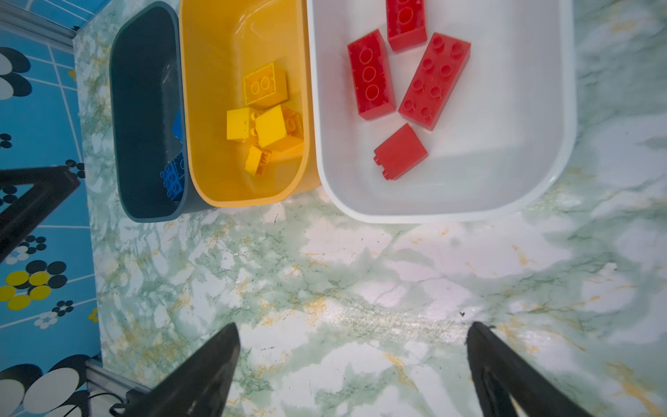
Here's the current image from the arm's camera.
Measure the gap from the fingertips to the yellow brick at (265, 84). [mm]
266 mm.
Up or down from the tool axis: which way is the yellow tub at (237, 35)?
Up.
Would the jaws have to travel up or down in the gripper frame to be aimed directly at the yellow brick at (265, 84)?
Up.
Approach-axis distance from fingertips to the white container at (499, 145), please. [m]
0.127 m.
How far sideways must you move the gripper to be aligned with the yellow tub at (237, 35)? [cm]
Left 14.4 cm.
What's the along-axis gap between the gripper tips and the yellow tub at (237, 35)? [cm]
30.3 cm.
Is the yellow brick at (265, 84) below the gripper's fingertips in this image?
No.
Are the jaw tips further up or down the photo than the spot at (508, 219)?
Down.
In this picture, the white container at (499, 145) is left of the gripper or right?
Right.
